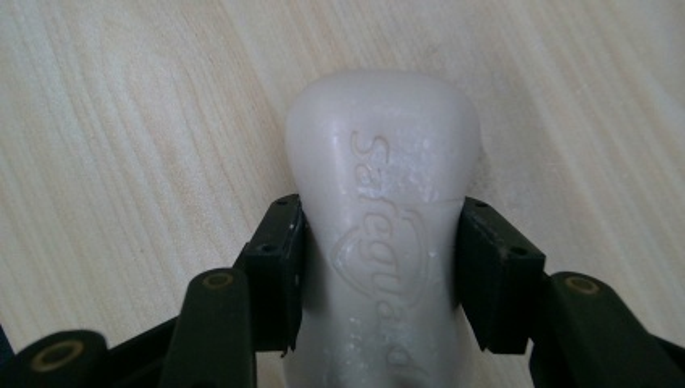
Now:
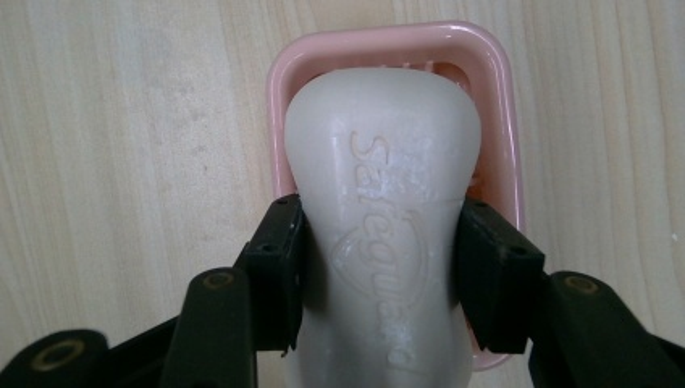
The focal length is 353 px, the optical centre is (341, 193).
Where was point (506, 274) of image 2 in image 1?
on the gripper
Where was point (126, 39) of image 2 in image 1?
out of view
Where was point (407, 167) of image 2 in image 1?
moved
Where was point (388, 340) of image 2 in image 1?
moved
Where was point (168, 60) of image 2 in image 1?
out of view
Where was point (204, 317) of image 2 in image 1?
on the gripper
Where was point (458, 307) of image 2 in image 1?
on the gripper
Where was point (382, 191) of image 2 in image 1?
moved
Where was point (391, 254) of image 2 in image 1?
moved
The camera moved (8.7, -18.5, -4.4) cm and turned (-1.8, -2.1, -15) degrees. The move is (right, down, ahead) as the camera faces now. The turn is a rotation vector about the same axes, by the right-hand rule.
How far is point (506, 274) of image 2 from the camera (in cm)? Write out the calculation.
In image 1: it moves with the camera, so can't triangulate
Depth by eye ≈ 6.5 cm
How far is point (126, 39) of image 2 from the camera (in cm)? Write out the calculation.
In image 1: out of view, so can't triangulate
Depth by eye ≈ 15.1 cm
